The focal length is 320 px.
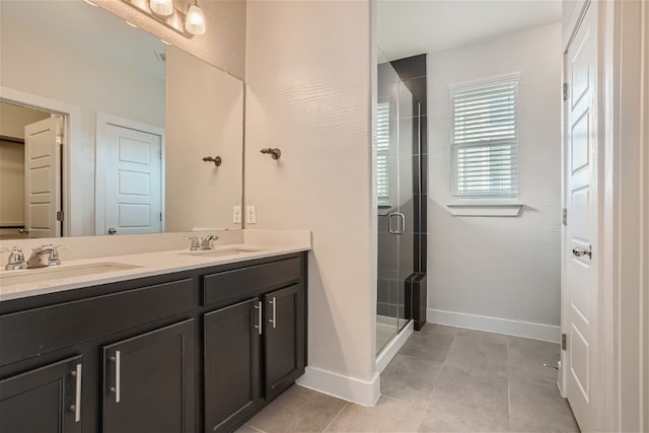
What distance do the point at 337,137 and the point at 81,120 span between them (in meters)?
1.28

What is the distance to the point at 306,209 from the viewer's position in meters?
2.01

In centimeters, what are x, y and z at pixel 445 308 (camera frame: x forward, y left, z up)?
(313, -119, -91)

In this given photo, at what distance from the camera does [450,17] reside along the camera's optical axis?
2.62 meters

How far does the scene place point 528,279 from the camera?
9.16ft

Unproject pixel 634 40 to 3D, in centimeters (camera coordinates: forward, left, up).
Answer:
(109, -106, 61)

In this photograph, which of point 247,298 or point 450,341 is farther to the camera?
point 450,341

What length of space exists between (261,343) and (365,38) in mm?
1774

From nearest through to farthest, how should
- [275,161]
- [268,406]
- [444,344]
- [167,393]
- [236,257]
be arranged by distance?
[167,393], [236,257], [268,406], [275,161], [444,344]

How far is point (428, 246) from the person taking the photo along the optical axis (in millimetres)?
3209

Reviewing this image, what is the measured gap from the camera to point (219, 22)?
2.06 meters

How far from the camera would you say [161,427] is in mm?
1162

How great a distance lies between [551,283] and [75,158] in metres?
3.43

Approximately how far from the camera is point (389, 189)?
8.95ft

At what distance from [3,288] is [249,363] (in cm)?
102

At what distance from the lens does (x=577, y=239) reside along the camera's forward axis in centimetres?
159

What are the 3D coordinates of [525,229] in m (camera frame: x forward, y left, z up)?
(2.78, -1.76, -0.12)

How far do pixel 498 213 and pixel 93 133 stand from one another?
3010 millimetres

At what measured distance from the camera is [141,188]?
1.72 metres

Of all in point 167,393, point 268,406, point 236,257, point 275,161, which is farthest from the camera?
point 275,161

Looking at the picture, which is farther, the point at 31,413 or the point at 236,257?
the point at 236,257

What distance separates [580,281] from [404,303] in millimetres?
1539

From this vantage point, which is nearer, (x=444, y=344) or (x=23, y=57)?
(x=23, y=57)
